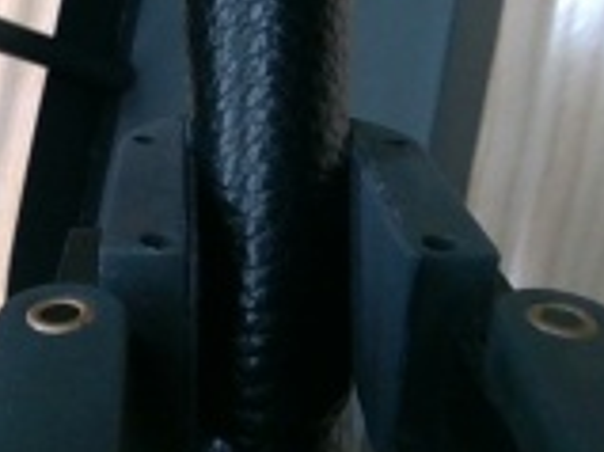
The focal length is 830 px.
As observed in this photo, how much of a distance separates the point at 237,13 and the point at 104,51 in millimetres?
222

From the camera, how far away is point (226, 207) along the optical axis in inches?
3.67

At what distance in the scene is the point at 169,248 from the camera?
78 mm

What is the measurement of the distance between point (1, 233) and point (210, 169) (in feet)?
0.920

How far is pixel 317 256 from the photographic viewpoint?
0.095 meters

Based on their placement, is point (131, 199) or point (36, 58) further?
point (36, 58)

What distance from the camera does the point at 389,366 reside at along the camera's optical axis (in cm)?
8.6

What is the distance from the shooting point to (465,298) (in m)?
0.081

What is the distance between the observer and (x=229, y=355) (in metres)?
0.093

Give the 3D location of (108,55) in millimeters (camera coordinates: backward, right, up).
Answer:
(-298, -73, 64)

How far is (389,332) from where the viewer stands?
0.085m

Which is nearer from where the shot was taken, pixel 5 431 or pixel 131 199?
pixel 5 431

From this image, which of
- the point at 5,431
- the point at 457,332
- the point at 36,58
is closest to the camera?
the point at 5,431

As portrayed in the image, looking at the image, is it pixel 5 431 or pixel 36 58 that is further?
pixel 36 58

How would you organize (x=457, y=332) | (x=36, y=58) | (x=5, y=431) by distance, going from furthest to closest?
(x=36, y=58) → (x=457, y=332) → (x=5, y=431)

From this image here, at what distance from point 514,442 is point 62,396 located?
36mm

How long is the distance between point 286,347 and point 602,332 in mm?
33

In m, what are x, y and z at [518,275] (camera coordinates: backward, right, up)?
(-0.223, 0.054, -0.012)

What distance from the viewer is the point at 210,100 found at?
0.307 feet

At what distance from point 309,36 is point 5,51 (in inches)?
7.76

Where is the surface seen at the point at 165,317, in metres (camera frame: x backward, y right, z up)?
(-0.079, -0.013, -0.009)

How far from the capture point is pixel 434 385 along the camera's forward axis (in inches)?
3.31

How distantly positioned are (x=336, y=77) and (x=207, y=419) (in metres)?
0.041
